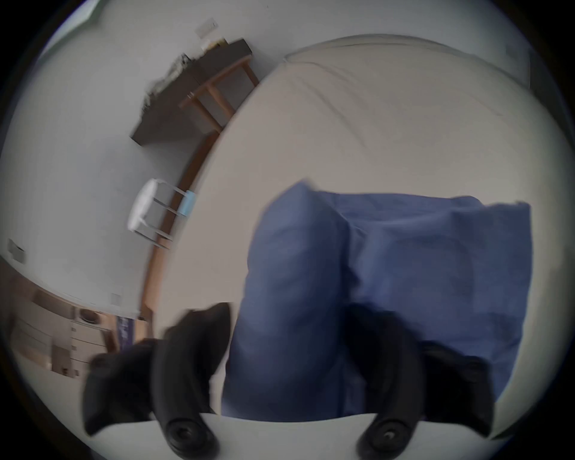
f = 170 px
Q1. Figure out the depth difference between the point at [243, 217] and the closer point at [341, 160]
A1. Approx. 0.032 m

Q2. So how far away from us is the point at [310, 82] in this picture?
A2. Approx. 0.322 m

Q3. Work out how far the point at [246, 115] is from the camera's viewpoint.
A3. Approx. 0.366 m

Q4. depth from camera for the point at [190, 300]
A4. Approx. 0.214 m

